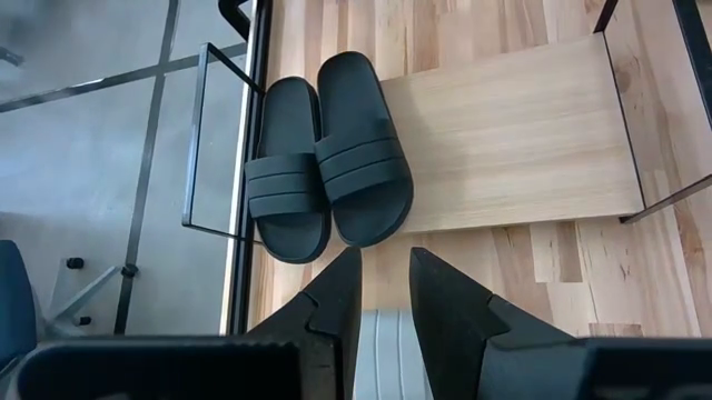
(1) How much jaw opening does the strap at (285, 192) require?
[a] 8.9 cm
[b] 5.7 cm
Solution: a
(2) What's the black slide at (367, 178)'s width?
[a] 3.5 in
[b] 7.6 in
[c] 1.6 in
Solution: a
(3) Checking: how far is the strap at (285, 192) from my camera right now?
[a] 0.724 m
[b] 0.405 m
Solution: b
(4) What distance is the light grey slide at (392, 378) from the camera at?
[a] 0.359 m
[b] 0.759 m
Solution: a
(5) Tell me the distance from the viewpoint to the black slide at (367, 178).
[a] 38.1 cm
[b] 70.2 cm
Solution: a
